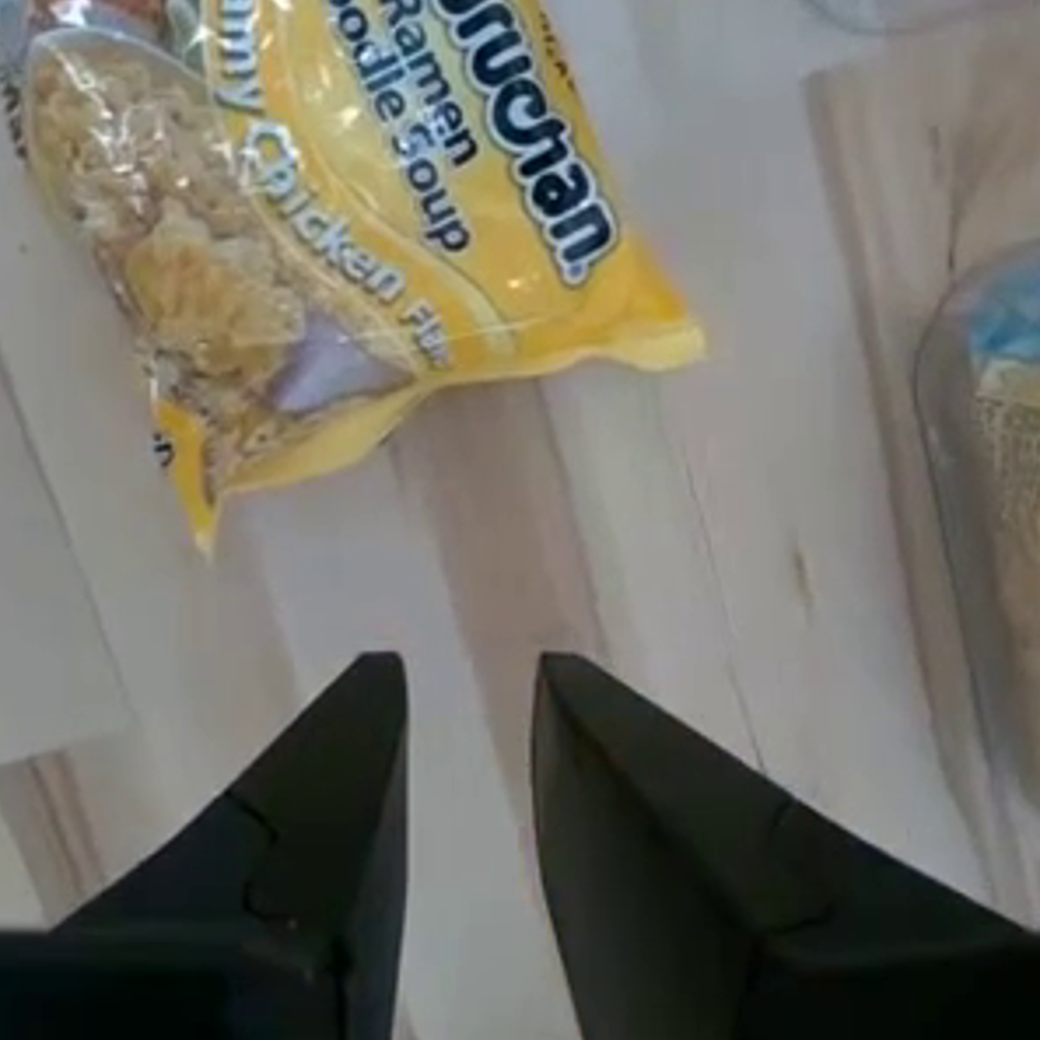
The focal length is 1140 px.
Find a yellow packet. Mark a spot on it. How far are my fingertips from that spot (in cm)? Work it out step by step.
Where the fingertips would meet: at (471, 706), depth ≈ 10.9 cm
Yellow packet: at (299, 120), depth ≈ 23.1 cm
Ahead = object depth − fingertip depth = 23.1 − 10.9 = 12.2 cm
Right of the fingertips ≈ -2.3 cm
Down from the fingertips ≈ -9.9 cm
Distance = √(ahead² + right² + down²) = √(12.2² + (-2.3)² + (-9.9)²) = 15.9 cm
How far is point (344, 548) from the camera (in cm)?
28.7
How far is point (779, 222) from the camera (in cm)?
26.8
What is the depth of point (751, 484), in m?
0.282
